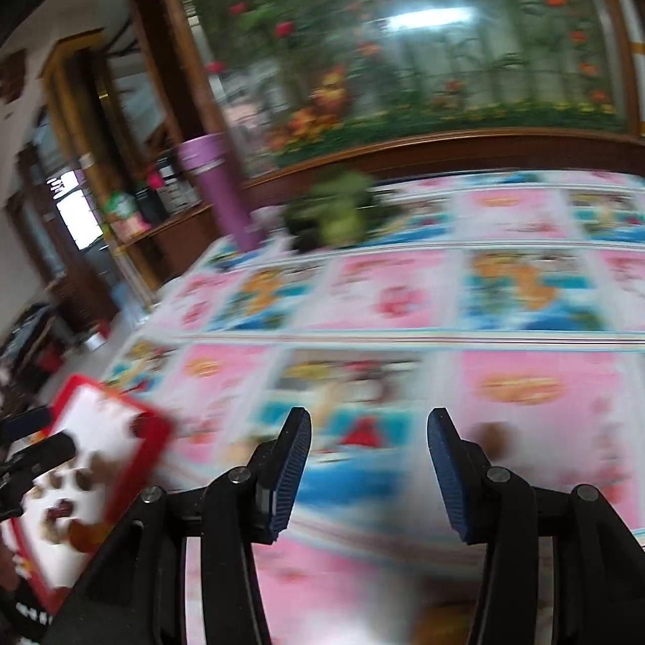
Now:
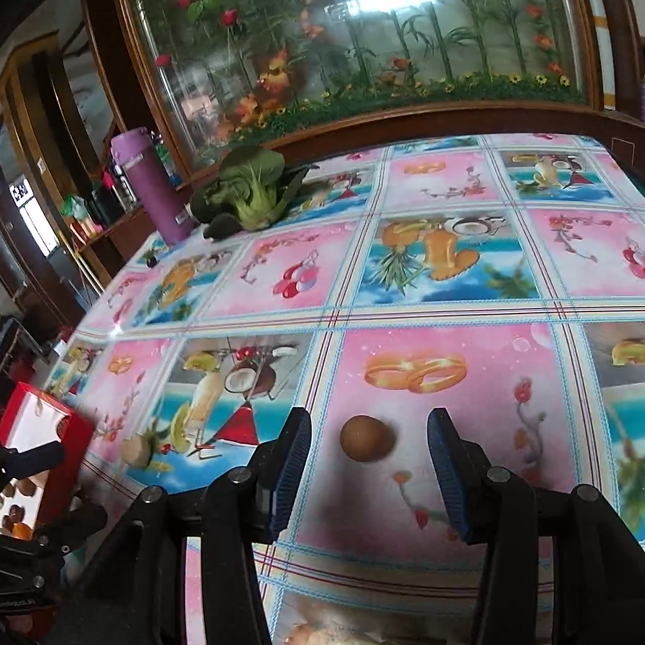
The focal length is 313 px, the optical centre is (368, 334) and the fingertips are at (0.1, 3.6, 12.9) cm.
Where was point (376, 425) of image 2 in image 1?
[490, 433]
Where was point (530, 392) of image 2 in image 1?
[605, 407]
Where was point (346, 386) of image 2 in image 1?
[461, 400]
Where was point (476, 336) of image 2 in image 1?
[562, 361]
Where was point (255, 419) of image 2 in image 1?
[382, 427]
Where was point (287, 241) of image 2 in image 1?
[379, 263]
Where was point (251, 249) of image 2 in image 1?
[340, 266]
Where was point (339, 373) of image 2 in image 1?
[454, 388]
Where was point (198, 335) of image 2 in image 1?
[298, 345]
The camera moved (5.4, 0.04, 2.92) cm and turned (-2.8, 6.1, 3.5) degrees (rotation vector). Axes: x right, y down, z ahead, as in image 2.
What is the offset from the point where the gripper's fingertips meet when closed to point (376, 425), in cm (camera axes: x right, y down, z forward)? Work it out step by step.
In image 1: (490, 433)
Lens distortion: too large to triangulate
Estimated depth ~ 12.9 cm
Right of the camera ~ 0.3 cm
Down from the camera ~ 3.9 cm
Offset = (right, down, depth) - fingertips = (0.3, 3.9, 12.9) - (0.1, 3.6, 12.9) = (0.2, 0.3, 0.0) cm
Would closing now pinch that exact spot? yes
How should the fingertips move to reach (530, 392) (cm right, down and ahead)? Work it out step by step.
In image 1: (605, 407)
Lens distortion: too large to triangulate
Estimated depth ~ 13.8 cm
Right of the camera ~ 8.0 cm
Down from the camera ~ 2.9 cm
Offset = (right, down, depth) - fingertips = (8.0, 2.9, 13.8) - (0.1, 3.6, 12.9) = (7.9, -0.7, 0.9) cm
Would closing now pinch that exact spot? no
